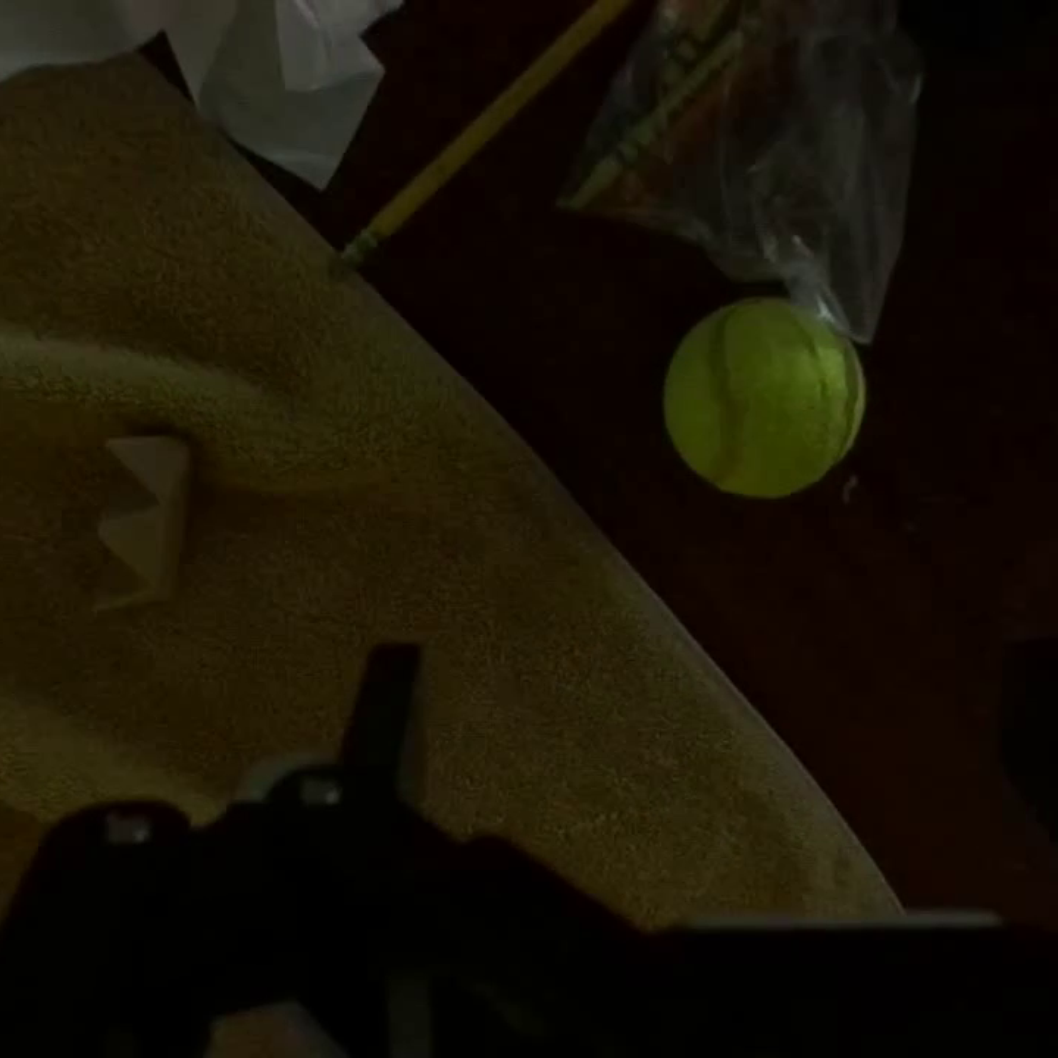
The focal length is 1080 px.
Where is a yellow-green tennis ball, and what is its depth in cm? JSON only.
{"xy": [764, 396], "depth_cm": 32.2}
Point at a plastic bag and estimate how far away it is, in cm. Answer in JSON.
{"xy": [772, 177], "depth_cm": 30.2}
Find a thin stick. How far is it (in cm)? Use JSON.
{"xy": [478, 138], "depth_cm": 33.1}
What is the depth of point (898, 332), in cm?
38.3
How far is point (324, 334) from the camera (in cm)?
34.3
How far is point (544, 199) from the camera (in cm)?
34.4
